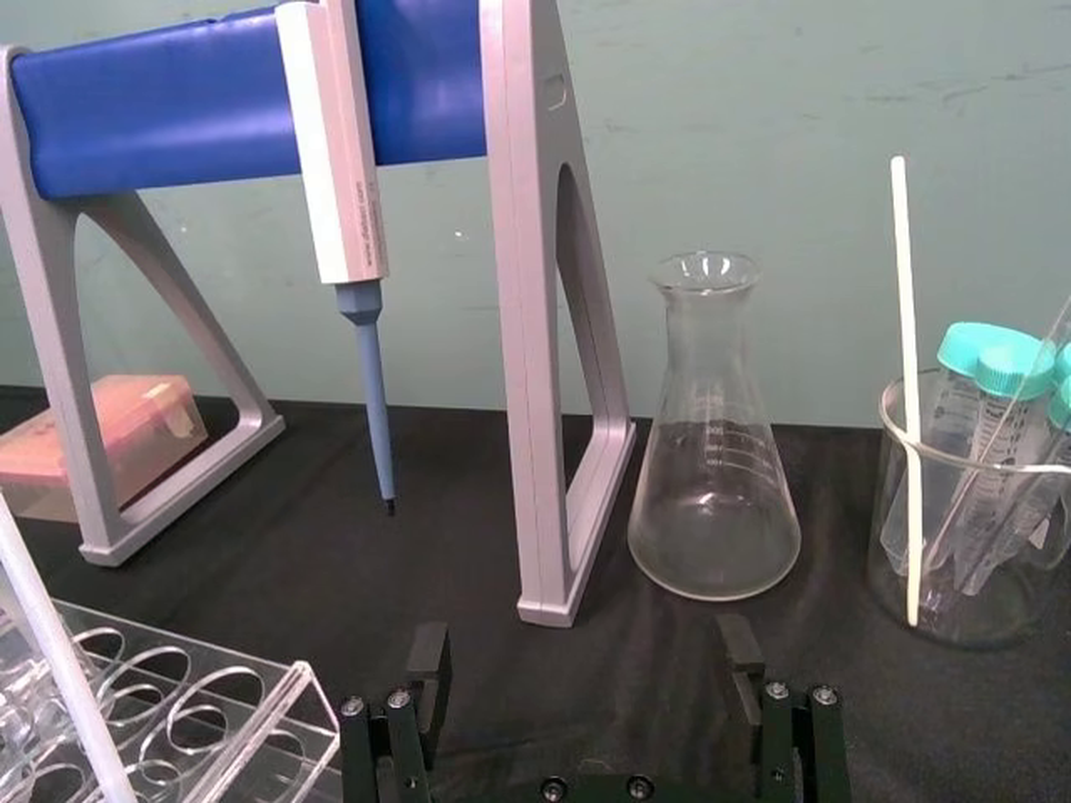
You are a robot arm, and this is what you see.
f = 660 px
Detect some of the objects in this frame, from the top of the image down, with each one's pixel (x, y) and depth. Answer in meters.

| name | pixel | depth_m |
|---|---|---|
| white and blue pipette | [320, 42] | 0.240 |
| pipette stand | [40, 233] | 0.341 |
| orange pipette tip box | [149, 425] | 0.473 |
| glass beaker | [713, 517] | 0.289 |
| glass beaker | [1011, 599] | 0.256 |
| white plastic stick | [52, 639] | 0.203 |

